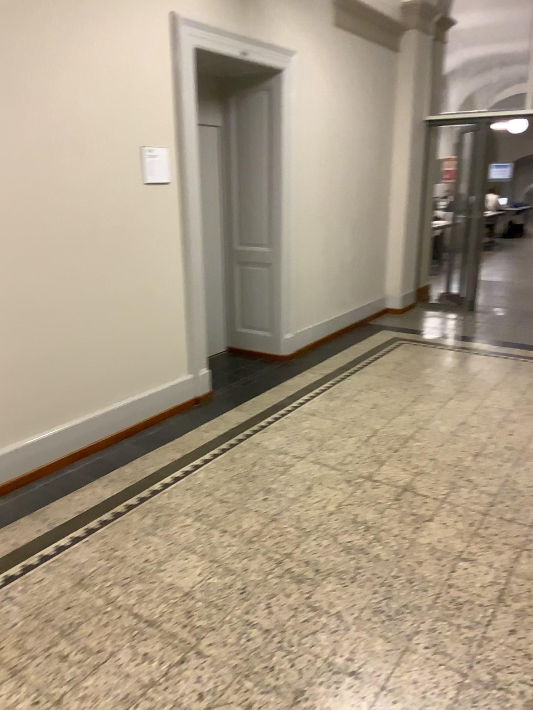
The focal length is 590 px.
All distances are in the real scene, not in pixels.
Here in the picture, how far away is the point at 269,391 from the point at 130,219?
5.40 feet

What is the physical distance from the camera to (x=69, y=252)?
3.16 m

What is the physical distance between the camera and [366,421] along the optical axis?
384cm

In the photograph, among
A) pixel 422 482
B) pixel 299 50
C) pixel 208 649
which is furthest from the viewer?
pixel 299 50

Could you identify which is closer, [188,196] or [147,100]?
[147,100]

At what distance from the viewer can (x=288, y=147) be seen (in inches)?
186

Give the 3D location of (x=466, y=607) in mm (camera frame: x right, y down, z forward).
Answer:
(741, 961, 2168)

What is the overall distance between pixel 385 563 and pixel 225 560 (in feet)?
2.19

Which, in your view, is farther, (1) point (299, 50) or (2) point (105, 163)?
(1) point (299, 50)

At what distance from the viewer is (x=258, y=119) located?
480cm

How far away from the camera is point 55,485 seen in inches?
120

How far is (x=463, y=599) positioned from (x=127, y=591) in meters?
1.28

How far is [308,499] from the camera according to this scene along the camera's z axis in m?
2.92

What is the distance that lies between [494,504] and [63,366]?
92.5 inches

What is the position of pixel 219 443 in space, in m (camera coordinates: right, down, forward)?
(-0.28, 0.58, 3.55)

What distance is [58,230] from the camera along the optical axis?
10.1ft

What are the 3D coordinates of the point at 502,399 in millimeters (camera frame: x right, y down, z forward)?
(1672, 368, 4145)

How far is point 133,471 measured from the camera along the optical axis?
3.20 m

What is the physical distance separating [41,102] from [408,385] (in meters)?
3.06

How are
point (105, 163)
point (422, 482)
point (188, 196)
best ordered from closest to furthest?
point (422, 482) → point (105, 163) → point (188, 196)

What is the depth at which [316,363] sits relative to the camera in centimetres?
498

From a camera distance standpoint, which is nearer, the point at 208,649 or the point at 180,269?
the point at 208,649

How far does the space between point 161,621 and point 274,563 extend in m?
0.53
